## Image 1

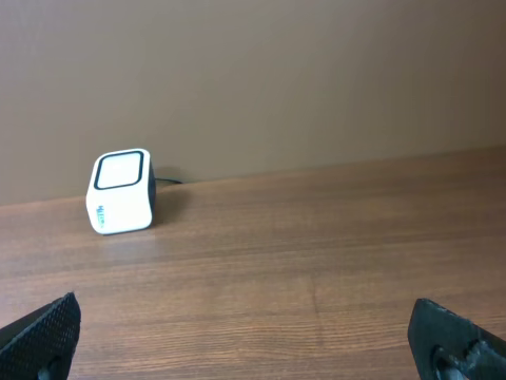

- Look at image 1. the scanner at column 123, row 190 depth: 48.2 centimetres
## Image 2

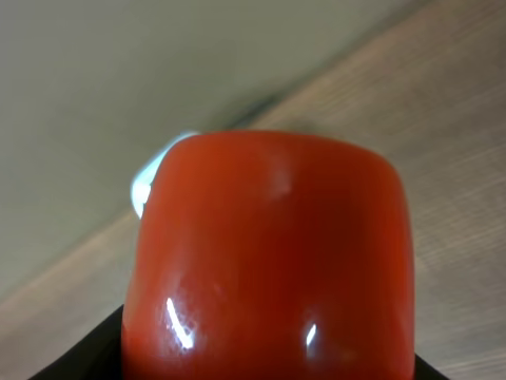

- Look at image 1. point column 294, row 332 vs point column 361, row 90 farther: Point column 361, row 90
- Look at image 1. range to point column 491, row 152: 61.2 centimetres
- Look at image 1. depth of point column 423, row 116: 60.3 centimetres
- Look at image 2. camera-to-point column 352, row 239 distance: 6.3 centimetres
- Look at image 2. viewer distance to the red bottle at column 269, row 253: 6.0 centimetres
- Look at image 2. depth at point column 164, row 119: 29.2 centimetres
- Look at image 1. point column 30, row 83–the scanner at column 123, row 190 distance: 25.8 centimetres
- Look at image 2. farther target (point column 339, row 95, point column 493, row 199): Point column 339, row 95
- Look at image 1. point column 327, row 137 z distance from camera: 61.1 centimetres
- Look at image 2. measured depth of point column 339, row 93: 28.8 centimetres
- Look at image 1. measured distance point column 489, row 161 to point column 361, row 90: 24.8 centimetres
